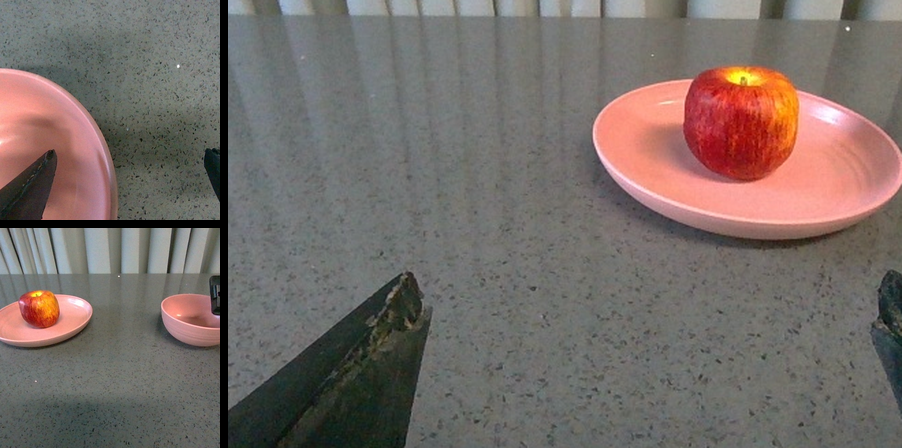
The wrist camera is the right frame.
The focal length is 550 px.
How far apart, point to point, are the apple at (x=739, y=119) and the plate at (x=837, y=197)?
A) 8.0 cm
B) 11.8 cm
A) 8.0 cm
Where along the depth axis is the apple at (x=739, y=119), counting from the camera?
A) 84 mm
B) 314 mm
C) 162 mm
B) 314 mm
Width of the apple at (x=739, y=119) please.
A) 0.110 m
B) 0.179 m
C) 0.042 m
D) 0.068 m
D) 0.068 m
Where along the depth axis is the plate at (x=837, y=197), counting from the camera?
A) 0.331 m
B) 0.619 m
A) 0.331 m
